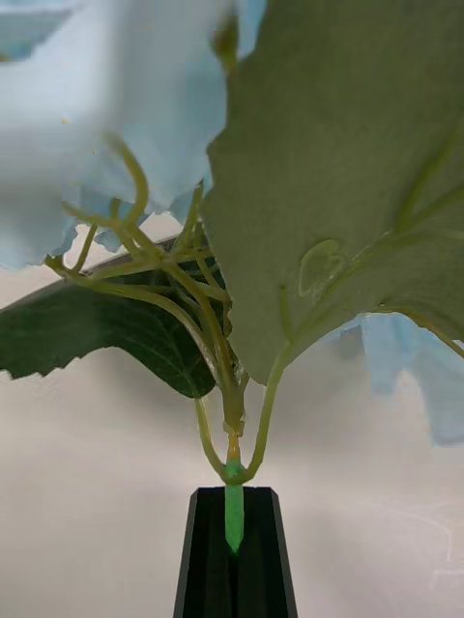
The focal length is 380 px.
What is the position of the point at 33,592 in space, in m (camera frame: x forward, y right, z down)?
(0.155, -0.080, 0.117)

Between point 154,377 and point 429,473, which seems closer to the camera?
point 429,473

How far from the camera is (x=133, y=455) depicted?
0.507 feet

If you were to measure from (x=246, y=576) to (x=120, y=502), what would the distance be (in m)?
0.095

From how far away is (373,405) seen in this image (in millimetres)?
140

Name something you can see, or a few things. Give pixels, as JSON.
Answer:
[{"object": "blue flower", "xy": [106, 125]}, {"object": "big green leaf", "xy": [357, 212]}]

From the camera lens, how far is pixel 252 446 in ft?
0.480

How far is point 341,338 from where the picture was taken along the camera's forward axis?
0.145 metres

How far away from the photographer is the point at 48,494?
0.159 meters

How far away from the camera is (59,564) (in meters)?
0.155

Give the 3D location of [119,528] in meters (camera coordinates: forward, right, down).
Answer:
(0.152, -0.043, 0.088)

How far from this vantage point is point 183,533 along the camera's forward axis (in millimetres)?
147

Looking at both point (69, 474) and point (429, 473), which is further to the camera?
point (69, 474)

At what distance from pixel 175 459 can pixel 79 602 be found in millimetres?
70

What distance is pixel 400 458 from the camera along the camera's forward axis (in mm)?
135
